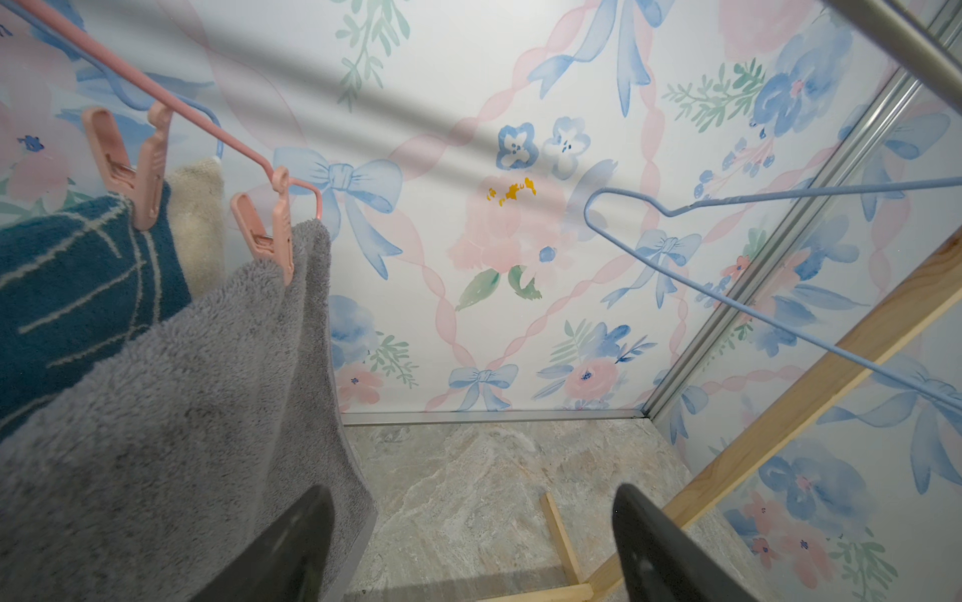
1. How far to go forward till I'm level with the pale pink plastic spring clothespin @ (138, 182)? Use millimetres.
~122 mm.
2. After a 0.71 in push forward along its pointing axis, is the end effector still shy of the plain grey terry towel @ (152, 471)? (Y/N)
Y.
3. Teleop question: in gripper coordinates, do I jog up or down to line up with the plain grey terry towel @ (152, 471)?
Down.
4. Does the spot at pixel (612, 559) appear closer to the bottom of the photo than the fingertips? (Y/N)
Y.
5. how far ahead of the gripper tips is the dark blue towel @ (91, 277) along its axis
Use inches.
~3.5 in.
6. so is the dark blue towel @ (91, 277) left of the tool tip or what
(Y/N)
Y.
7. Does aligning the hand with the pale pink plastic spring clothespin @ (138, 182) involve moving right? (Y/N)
N.
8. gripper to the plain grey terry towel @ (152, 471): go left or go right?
Left.
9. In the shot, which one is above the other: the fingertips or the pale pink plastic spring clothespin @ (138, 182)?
The pale pink plastic spring clothespin @ (138, 182).
